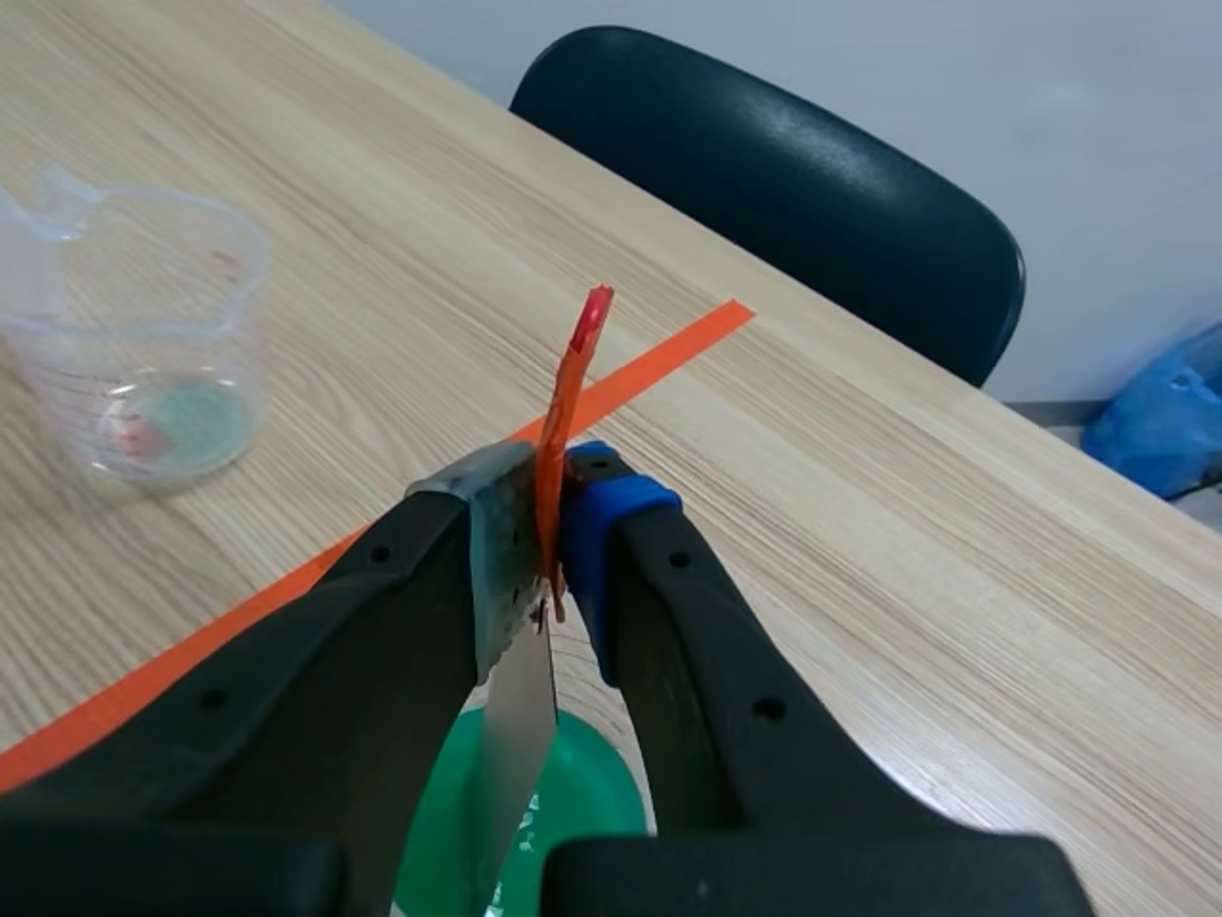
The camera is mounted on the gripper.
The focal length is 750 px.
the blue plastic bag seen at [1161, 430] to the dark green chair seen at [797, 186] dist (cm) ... 143
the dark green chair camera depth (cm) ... 56
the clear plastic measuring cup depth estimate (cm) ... 31
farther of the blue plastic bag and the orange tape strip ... blue plastic bag
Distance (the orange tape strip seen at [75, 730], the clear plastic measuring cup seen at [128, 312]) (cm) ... 17
